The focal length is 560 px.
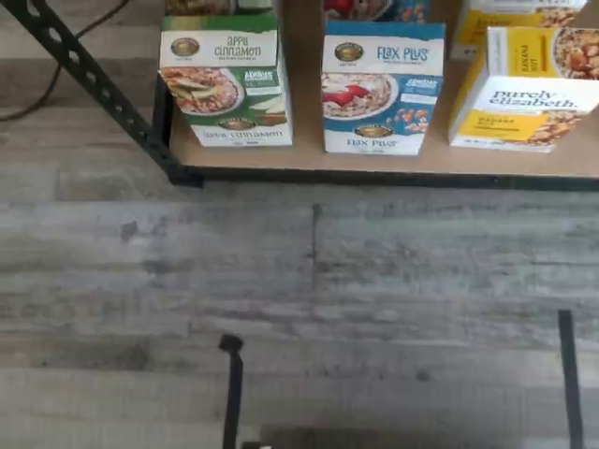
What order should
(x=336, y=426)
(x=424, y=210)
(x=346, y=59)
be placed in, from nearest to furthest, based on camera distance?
(x=346, y=59)
(x=336, y=426)
(x=424, y=210)

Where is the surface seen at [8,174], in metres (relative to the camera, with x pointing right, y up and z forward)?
(-0.463, 0.094, 0.881)

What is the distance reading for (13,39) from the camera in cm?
92.8

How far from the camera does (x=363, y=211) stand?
83.0cm

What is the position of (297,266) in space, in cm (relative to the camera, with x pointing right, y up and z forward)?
(-1.5, -4.6, 82.0)

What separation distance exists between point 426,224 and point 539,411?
0.292m

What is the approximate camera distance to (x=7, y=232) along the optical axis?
863mm

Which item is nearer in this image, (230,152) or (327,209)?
(230,152)

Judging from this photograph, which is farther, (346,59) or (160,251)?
(160,251)

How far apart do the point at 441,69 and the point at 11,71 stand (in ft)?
2.328

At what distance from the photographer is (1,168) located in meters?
0.883

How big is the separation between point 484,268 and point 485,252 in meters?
0.024

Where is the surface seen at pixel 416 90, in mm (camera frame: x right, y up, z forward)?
(114, 151, 593)

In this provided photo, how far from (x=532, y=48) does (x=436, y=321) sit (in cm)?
38.0

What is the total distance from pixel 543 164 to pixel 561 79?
0.202 m

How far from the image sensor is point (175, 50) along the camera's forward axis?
0.592 metres

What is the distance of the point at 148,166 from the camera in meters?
0.868

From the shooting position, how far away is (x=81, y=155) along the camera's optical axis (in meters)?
0.879

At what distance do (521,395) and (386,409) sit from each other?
0.182 meters

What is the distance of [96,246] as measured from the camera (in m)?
0.849

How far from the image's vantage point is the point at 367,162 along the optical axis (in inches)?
30.11

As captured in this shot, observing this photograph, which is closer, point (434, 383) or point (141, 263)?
point (434, 383)

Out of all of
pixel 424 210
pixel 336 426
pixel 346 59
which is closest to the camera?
pixel 346 59
